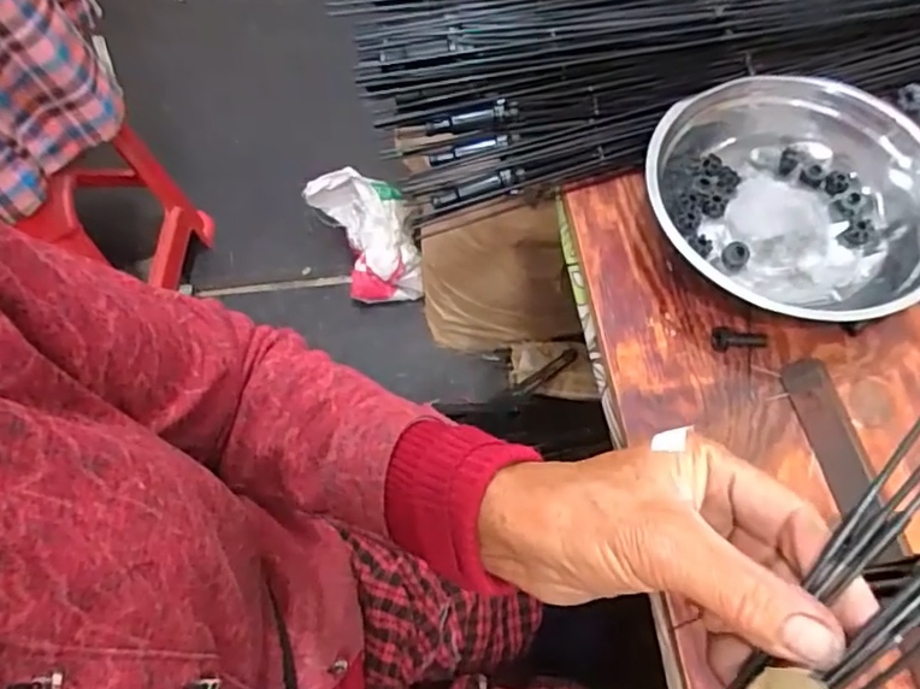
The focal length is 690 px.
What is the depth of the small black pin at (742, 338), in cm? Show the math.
Endpoints: (711, 338), (767, 338)
Real span ≈ 4.2 cm
Span in pixels = 767 − 711 = 56 px
Distance = focal length × real span ÷ span in pixels = 690 × 4.2 ÷ 56 = 51.8 cm
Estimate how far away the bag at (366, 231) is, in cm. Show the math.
Endpoints: (343, 167), (407, 301)
Real span ≈ 28.8 cm
Span in pixels = √((407 − 343)² + (301 − 167)²) = 148 px
Distance = focal length × real span ÷ span in pixels = 690 × 28.8 ÷ 148 = 134.3 cm
